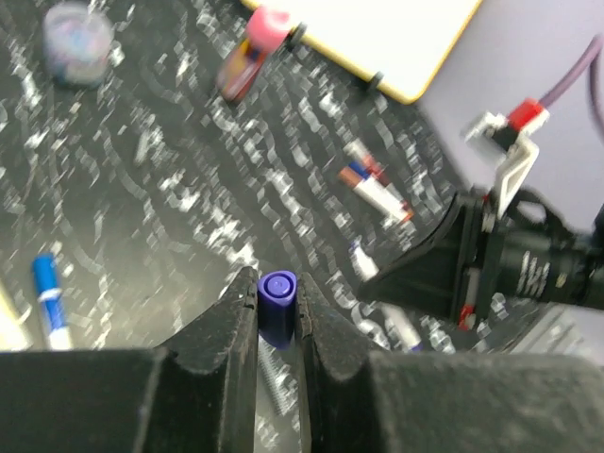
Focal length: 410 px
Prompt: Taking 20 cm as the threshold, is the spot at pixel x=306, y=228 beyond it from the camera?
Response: yep

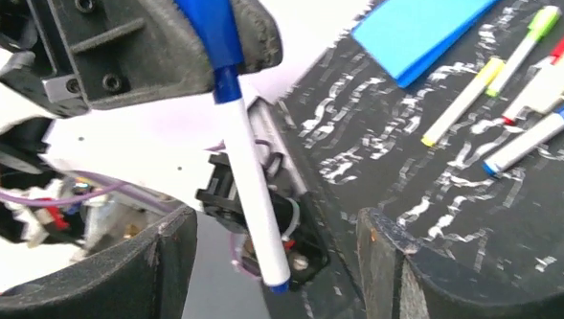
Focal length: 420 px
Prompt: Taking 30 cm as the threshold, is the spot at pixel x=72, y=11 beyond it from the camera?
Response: nope

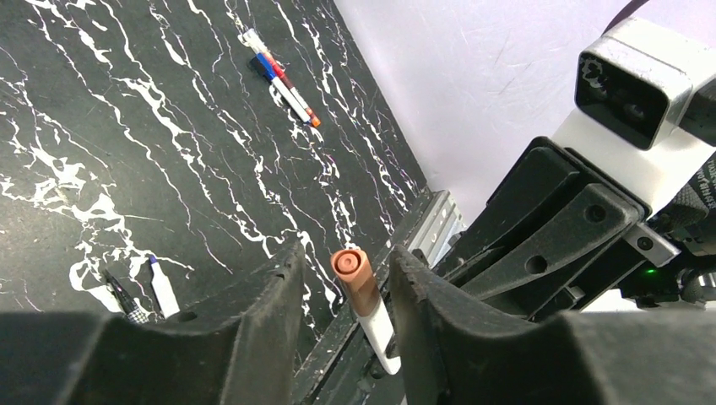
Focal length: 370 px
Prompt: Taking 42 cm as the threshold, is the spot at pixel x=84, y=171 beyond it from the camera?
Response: nope

